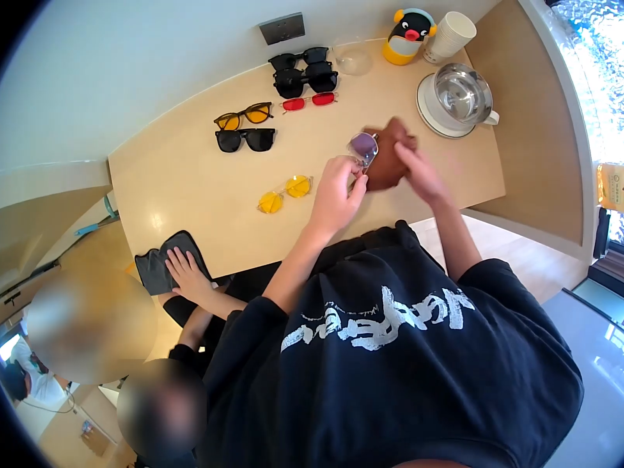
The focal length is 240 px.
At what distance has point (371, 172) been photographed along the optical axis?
0.367 m

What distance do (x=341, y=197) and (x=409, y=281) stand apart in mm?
157

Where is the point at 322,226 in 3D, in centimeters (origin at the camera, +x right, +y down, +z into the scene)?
(1.6, -1.2, 36.2)

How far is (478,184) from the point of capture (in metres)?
0.491

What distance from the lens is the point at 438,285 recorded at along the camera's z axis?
0.253 m

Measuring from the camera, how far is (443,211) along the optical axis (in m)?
0.336

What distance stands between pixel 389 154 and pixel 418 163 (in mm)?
46

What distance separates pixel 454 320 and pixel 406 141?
25.4 centimetres

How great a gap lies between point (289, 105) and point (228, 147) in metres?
0.177

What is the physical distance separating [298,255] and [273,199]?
0.222 m

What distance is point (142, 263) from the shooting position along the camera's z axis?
1.970ft

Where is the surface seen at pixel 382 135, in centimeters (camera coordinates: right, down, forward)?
(10.2, -14.8, 32.6)

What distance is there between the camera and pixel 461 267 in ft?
1.076

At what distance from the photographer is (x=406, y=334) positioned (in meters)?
0.197

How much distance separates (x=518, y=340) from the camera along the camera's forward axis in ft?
0.485

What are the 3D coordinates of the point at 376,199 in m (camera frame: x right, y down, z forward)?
(0.152, -0.083, 0.551)

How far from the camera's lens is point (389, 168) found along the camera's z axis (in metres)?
0.351
